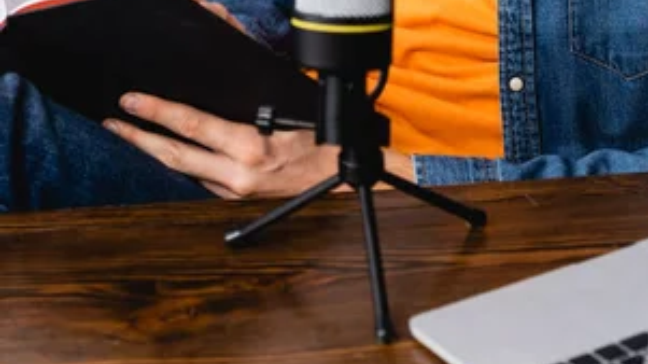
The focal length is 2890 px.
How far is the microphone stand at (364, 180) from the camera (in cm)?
183.4
